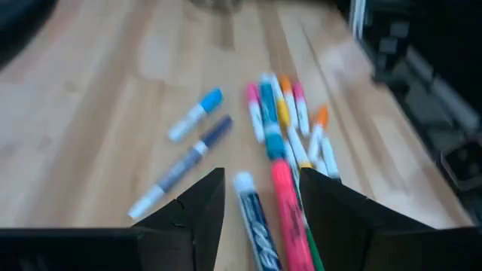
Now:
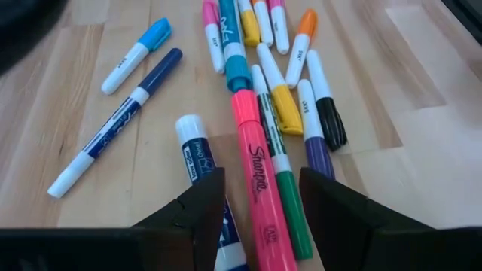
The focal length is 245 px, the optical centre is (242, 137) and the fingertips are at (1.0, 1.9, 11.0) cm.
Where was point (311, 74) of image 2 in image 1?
[325, 157]
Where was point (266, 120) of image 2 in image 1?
[296, 185]
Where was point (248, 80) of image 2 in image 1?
[283, 153]
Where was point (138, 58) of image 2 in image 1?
[198, 117]
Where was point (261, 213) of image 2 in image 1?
[298, 253]
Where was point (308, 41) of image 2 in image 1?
[322, 131]
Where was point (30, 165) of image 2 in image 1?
[108, 189]
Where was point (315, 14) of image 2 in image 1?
[327, 112]
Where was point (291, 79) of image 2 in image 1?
[312, 157]
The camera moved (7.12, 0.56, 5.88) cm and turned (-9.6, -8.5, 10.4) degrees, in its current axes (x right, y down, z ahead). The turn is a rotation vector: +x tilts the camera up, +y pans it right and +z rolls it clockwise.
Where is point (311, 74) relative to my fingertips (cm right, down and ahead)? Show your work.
Same point in image 1: (325, 157)
Lens distortion: small
Without the rotation = (325, 157) rotated by (9.6, 8.5, -10.4) degrees = (367, 96)
Disparity in x = 367 - 311 = 56 px
Pixels from centre = 367 - 242 = 125 px
Depth = (focal length * move right - pixels from centre * move ahead) / disparity = (245 * 7.12 - 125 * 5.88) / 56 = (1744.4 - 735) / 56 = 1009.4 / 56 = 18.0 cm
Right of the camera = (x - centre x) * depth / focal length = (311 - 242) * 18.0 / 245 = 5.1 cm
Down from the camera = (y - centre y) * depth / focal length = (74 - 137) * 18.0 / 245 = -4.6 cm
Offset = (right, down, depth) - fingertips = (5.1, -4.6, 18.0) - (1.0, 1.9, 11.0) = (4.1, -6.5, 7.0) cm
Would the fingertips close on that exact spot? no
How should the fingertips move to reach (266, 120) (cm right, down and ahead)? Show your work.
Same point in image 1: (296, 185)
Lens distortion: small
Without the rotation = (296, 185) rotated by (9.6, 8.5, -10.4) degrees = (339, 131)
Disparity in x = 339 - 266 = 73 px
Pixels from centre = 339 - 242 = 97 px
Depth = (focal length * move right - pixels from centre * move ahead) / disparity = (245 * 7.12 - 97 * 5.88) / 73 = (1744.4 - 570.36) / 73 = 1174.04 / 73 = 16.1 cm
Right of the camera = (x - centre x) * depth / focal length = (266 - 242) * 16.1 / 245 = 1.6 cm
Down from the camera = (y - centre y) * depth / focal length = (120 - 137) * 16.1 / 245 = -1.1 cm
Offset = (right, down, depth) - fingertips = (1.6, -1.1, 16.1) - (1.0, 1.9, 11.0) = (0.6, -3.0, 5.1) cm
Would the fingertips close on that exact spot? no
